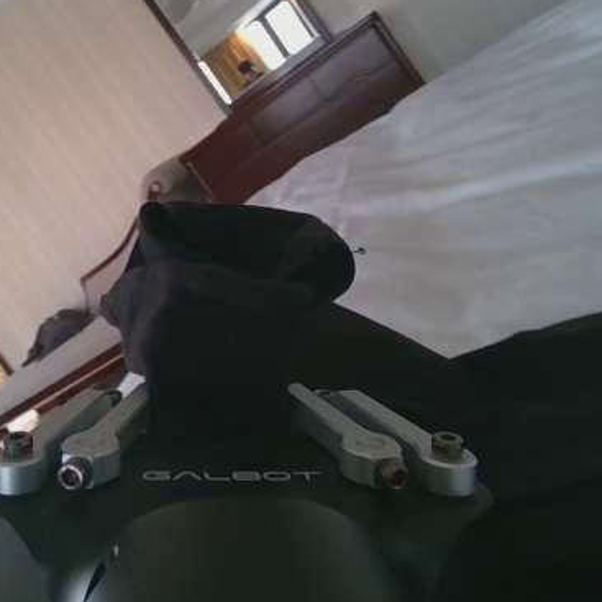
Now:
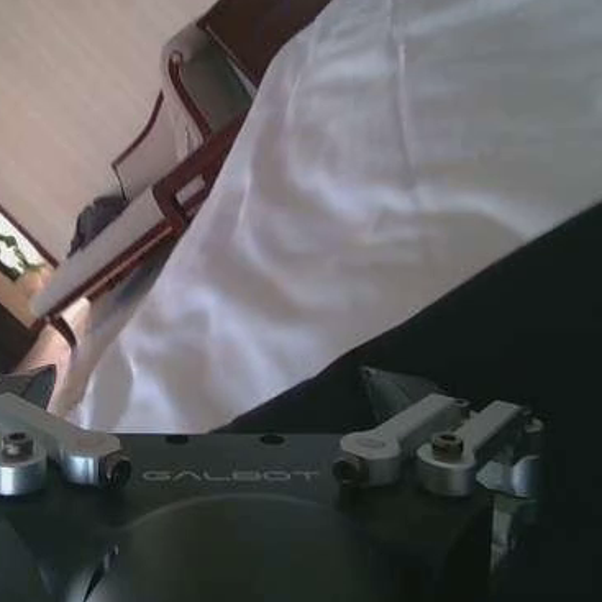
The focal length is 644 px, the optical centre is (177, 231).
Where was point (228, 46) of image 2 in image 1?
[206, 183]
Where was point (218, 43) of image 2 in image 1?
[197, 179]
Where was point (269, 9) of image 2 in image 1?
[248, 154]
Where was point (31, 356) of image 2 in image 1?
out of view
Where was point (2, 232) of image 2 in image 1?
out of view
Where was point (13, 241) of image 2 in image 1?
out of view
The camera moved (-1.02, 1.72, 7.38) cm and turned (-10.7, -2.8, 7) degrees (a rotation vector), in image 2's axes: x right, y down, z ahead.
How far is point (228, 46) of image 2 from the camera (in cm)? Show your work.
In image 1: (206, 183)
Lens distortion: small
Corrected for the turn = (206, 183) rotated by (10.7, 2.8, -7) degrees = (225, 53)
Disparity in y = 53 - 46 = 7 px, too small to triangulate
Depth by eye ≈ 310.7 cm
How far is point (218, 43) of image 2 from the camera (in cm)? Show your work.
In image 1: (197, 179)
Lens distortion: small
Corrected for the turn = (197, 179) rotated by (10.7, 2.8, -7) degrees = (216, 50)
Disparity in y = 50 - 43 = 7 px, too small to triangulate
Depth by eye ≈ 311.4 cm
